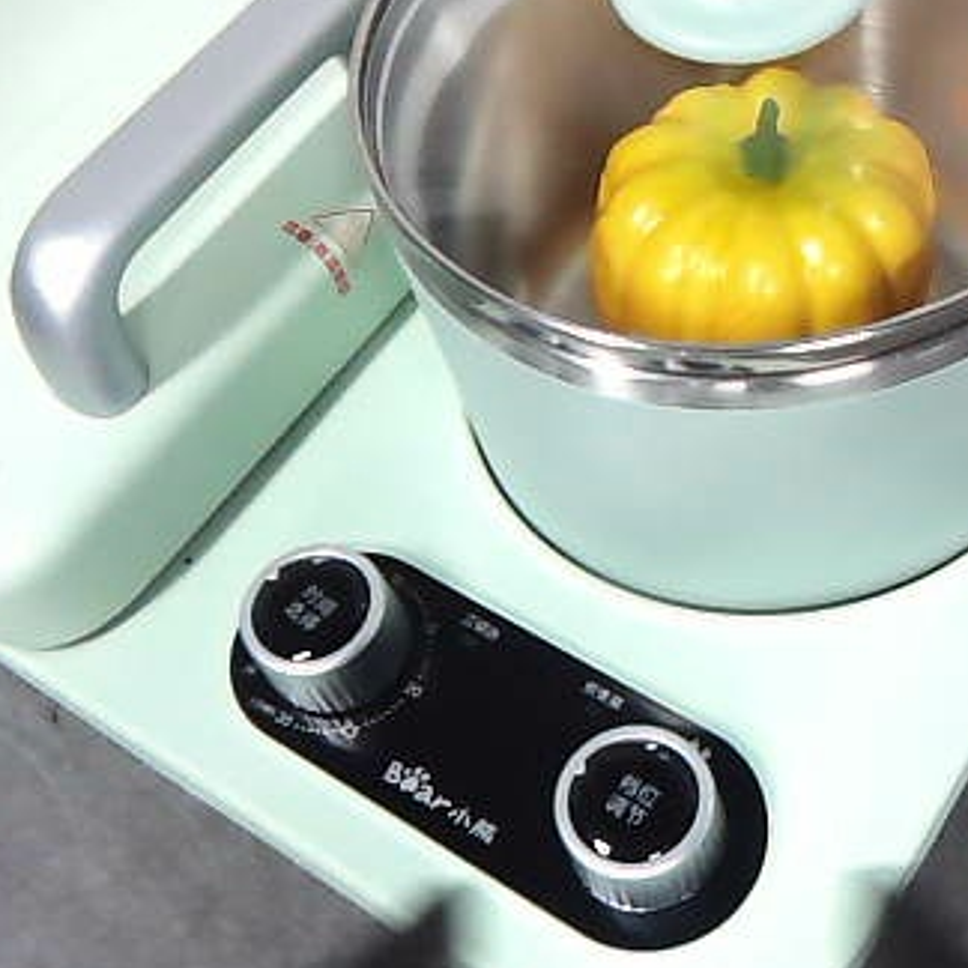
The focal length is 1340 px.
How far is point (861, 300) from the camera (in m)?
0.288
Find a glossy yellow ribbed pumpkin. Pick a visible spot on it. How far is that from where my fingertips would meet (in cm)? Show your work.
Where the fingertips would meet: pixel (668, 922), depth ≈ 12.3 cm
Glossy yellow ribbed pumpkin: pixel (769, 213), depth ≈ 29.1 cm
Ahead = object depth − fingertip depth = 29.1 − 12.3 = 16.8 cm
Right of the fingertips ≈ 2.3 cm
Down from the fingertips ≈ -11.3 cm
Total distance = √(ahead² + right² + down²) = √(16.8² + 2.3² + (-11.3)²) = 20.4 cm
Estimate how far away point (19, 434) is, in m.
0.308
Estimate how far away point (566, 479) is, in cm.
28.1
